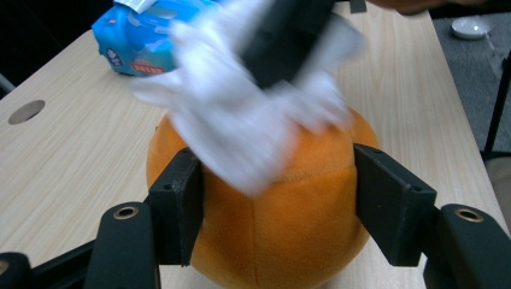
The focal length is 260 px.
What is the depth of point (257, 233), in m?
0.085
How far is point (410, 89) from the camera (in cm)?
24.7
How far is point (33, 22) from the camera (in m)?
1.240
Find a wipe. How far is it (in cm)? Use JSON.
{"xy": [236, 121], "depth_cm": 8.1}
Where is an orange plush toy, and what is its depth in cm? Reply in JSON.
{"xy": [281, 237], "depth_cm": 8.5}
